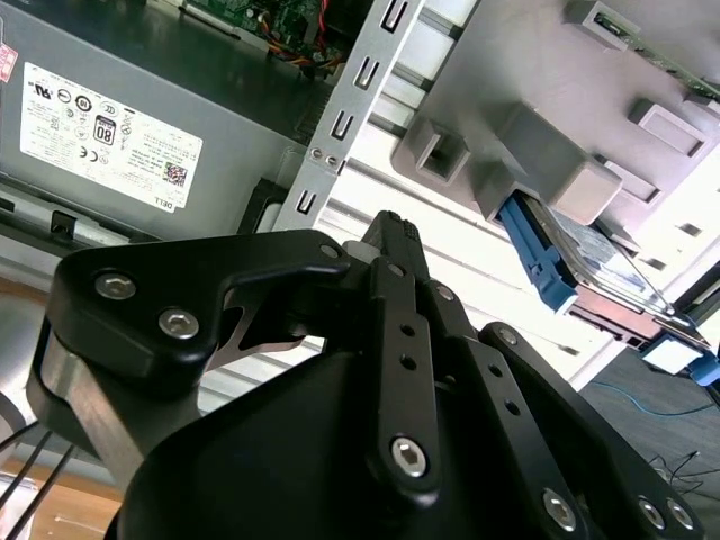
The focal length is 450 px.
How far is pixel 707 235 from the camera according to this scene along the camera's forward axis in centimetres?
38.8

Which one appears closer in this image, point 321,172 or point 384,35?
point 384,35

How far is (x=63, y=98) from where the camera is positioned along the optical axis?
0.625 feet

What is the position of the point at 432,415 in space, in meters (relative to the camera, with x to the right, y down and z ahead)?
(0.012, 0.025, 0.074)

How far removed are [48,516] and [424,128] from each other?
3.425ft

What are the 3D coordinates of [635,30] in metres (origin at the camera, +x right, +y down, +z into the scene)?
(0.176, -0.150, 0.280)

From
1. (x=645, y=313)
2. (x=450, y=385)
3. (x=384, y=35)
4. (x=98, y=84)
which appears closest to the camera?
(x=450, y=385)

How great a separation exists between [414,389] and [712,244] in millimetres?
441

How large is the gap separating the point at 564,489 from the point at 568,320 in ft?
1.356

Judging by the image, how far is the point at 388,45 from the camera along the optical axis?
6.36 inches

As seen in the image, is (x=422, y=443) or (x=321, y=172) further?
(x=321, y=172)

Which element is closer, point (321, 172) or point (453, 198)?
point (321, 172)

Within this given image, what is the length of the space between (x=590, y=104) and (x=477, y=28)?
101 mm

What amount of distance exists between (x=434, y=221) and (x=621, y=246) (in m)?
0.147

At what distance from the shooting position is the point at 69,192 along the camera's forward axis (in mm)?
214

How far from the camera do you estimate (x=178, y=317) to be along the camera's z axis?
7.5 cm

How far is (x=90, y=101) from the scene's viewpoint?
191mm

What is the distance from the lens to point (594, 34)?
0.285 meters

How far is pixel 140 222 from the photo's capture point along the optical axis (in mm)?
220

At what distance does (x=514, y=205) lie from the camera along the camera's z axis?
0.323 metres

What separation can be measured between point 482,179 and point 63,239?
29.1 cm

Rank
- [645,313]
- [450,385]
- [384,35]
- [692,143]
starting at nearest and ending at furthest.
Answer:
1. [450,385]
2. [384,35]
3. [645,313]
4. [692,143]

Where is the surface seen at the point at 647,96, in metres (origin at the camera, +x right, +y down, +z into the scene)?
(0.210, -0.125, 0.320)
